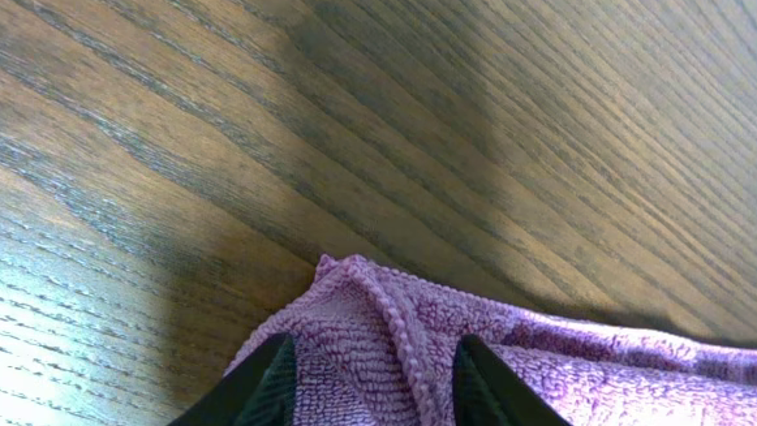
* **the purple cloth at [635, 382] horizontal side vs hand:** Right.
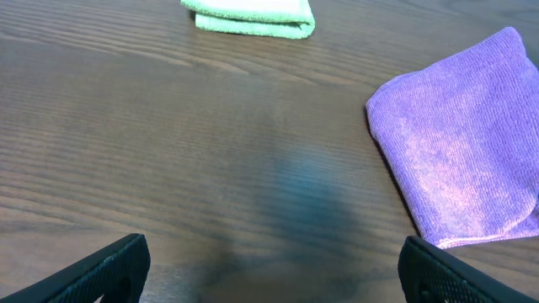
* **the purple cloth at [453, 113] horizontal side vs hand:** Right.
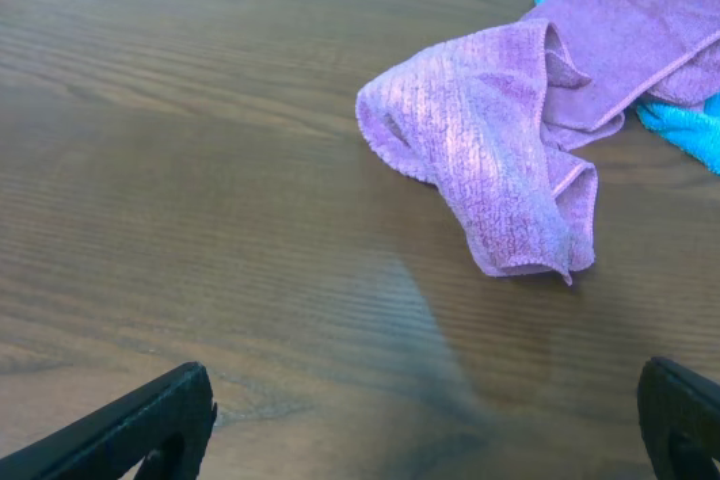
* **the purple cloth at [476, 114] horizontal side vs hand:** Right.
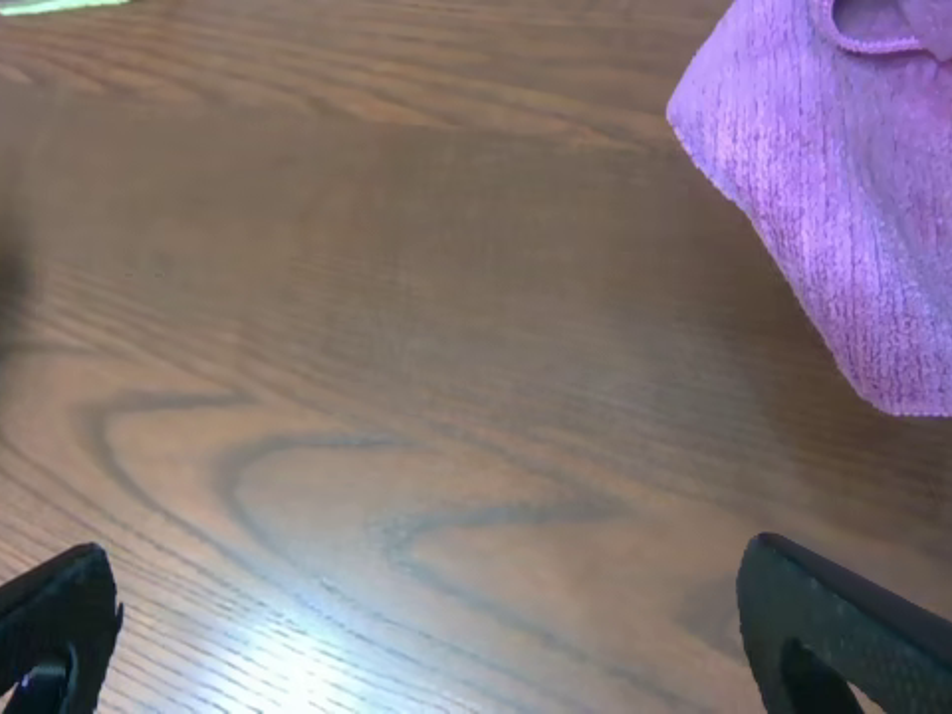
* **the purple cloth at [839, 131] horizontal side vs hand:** Right.
